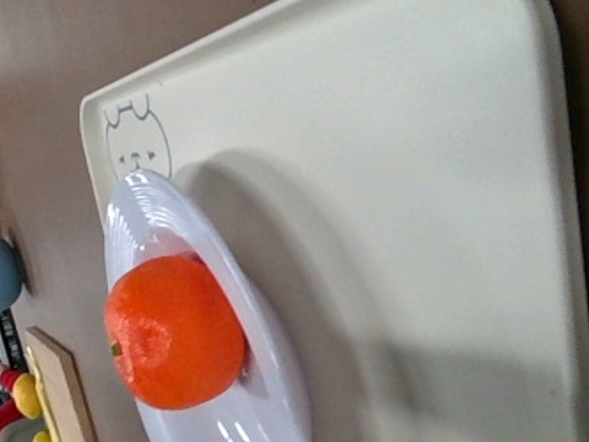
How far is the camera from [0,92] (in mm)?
802

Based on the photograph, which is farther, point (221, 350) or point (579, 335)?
point (221, 350)

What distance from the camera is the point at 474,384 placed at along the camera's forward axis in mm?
204

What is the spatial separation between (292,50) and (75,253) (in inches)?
19.20

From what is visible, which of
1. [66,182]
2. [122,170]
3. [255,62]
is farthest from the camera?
[66,182]

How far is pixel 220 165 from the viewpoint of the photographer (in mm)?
316

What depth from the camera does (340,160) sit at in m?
0.235

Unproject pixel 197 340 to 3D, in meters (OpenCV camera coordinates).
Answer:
(-0.043, 0.052, 0.296)

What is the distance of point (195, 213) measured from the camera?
0.254 meters

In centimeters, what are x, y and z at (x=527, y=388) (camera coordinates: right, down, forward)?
(6.2, 4.5, 18.7)

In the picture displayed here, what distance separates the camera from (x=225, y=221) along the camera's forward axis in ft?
1.069

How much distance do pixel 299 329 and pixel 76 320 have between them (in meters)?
0.531

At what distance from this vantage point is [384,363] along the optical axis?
0.792 ft

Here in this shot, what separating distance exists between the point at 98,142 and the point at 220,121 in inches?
7.44

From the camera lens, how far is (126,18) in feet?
1.264

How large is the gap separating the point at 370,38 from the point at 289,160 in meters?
0.068

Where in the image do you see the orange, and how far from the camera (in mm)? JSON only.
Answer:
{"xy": [172, 331], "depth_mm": 293}

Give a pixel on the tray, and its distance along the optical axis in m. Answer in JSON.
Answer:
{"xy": [434, 172], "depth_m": 0.198}

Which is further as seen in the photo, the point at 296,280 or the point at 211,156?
the point at 211,156
